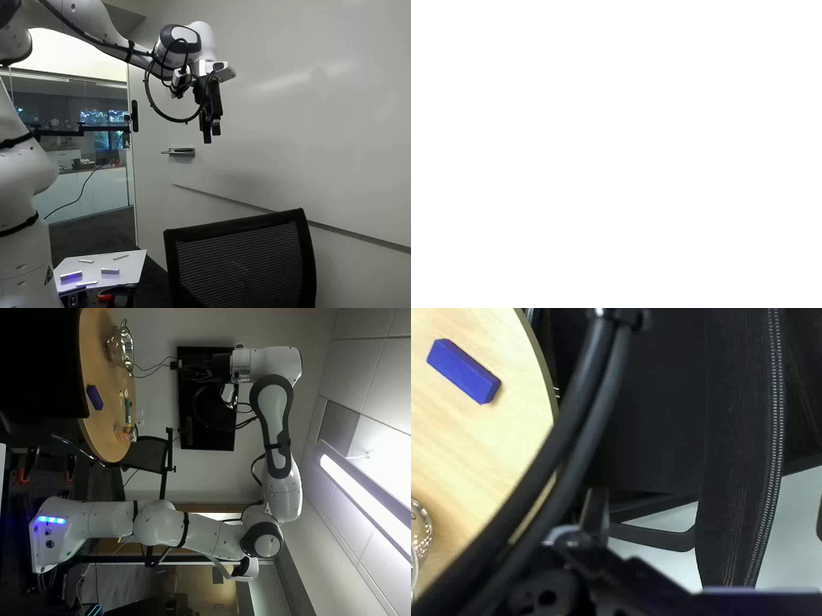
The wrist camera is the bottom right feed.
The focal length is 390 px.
Width-wise, the blue block at 463,371 comes in at 56 mm.
Measured end to end, the blue block at 463,371 is approximately 131 mm.
Out of the black chair at 672,400 and the blue block at 463,371, the one further from the camera is the black chair.
As the crow flies, the black chair at 672,400 to the wooden tabletop at 454,442 is 463 mm.
